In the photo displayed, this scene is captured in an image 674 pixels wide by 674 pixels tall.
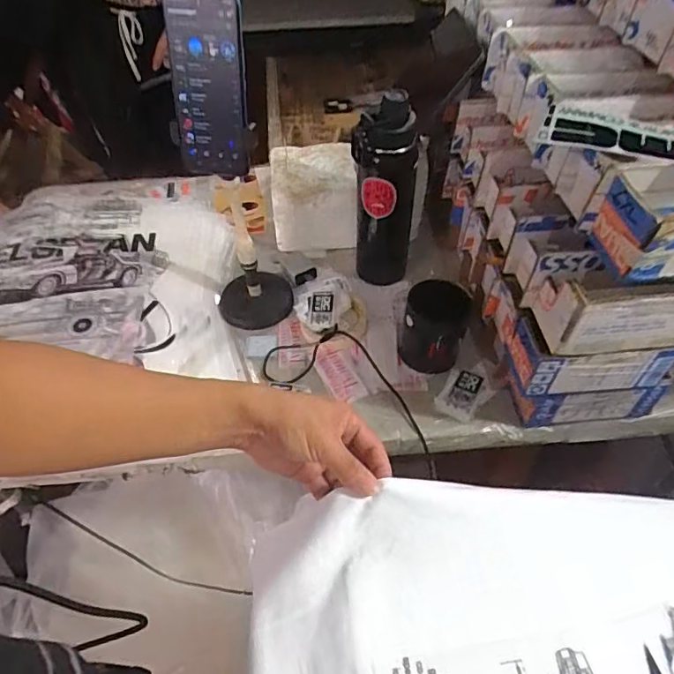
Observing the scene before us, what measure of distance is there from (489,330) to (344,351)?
199mm

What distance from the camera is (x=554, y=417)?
2.033ft

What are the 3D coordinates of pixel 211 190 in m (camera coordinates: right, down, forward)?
(-0.242, -0.281, 1.003)

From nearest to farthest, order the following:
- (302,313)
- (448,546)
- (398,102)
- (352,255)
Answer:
(448,546) < (398,102) < (302,313) < (352,255)

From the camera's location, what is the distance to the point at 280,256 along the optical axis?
2.831 feet

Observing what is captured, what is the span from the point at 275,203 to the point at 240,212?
6.58 inches

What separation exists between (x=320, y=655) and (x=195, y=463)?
1.011 feet

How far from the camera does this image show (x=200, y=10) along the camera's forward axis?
0.487 meters

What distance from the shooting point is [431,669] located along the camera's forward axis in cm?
36.2

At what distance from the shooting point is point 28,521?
842mm

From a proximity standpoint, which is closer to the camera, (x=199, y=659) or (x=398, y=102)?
(x=398, y=102)

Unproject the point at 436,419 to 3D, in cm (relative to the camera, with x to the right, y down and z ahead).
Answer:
(12.3, 10.2, 64.6)

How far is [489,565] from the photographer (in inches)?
15.77

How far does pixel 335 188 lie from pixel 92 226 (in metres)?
0.432

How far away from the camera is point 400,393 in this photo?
2.231 feet

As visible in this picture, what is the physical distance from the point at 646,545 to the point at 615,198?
28.0 centimetres

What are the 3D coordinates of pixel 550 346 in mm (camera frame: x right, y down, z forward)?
(202, 9, 493)

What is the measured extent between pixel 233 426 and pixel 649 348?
401 millimetres

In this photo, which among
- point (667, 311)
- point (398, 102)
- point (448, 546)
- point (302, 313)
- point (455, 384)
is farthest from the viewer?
point (302, 313)

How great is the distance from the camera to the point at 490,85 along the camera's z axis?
2.178 ft

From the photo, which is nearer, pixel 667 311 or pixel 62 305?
pixel 667 311

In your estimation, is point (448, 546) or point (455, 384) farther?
point (455, 384)

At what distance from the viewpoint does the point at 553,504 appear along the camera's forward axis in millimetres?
425
